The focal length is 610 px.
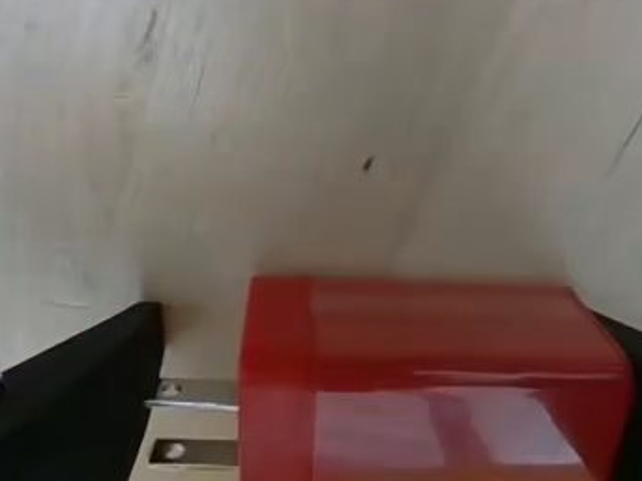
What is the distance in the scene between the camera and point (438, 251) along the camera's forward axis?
98 millimetres

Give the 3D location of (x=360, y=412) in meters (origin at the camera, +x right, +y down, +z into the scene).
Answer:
(0.005, 0.023, 0.081)

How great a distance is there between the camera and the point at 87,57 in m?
0.082

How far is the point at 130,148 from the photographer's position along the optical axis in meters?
0.088

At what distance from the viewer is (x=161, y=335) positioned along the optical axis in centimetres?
10.4

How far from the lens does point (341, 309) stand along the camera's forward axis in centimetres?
9.1

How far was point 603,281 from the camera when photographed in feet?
0.334

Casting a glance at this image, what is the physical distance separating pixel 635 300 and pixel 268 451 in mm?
66

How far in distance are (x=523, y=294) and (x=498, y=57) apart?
0.123 feet

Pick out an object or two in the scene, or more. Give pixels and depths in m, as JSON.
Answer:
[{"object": "metal prongs", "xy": [204, 453], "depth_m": 0.111}]

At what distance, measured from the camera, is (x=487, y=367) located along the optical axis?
0.263ft

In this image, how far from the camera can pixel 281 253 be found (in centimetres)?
9.7

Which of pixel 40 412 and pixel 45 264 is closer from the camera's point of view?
pixel 40 412

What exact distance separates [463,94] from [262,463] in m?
0.059

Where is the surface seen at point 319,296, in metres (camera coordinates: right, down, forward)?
(0.000, 0.009, 0.094)

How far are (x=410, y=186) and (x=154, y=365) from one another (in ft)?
0.169
